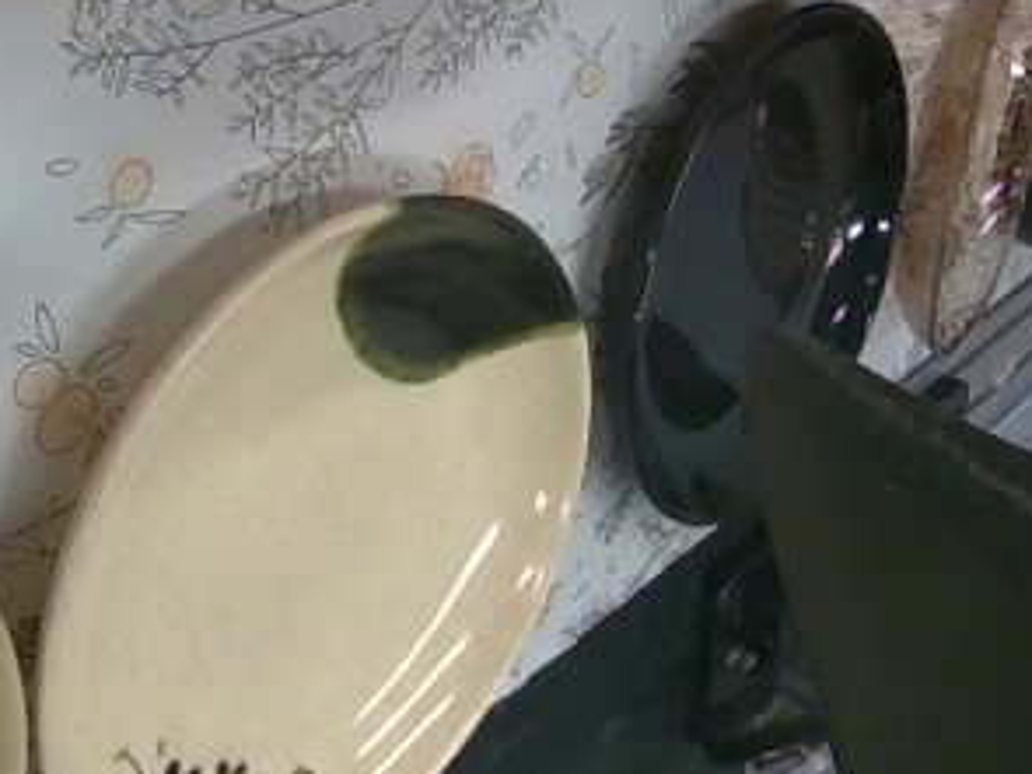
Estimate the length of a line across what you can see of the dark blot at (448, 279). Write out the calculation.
Real size ≈ 4.7 cm
Edges: (339, 320), (543, 245)
Size in pixels = sqrt((543 - 339)^2 + (320 - 245)^2) = 217 px
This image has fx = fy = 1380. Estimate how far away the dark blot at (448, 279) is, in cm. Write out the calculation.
Depth = focal length * real size / size in pixels = 1380 * 4.7 / 217 = 29.9 cm
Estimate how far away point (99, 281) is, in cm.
23.2
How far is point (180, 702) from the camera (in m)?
0.268
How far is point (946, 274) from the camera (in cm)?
49.9
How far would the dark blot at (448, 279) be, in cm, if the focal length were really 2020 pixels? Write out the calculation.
Depth = focal length * real size / size in pixels = 2020 * 4.7 / 217 = 43.8 cm
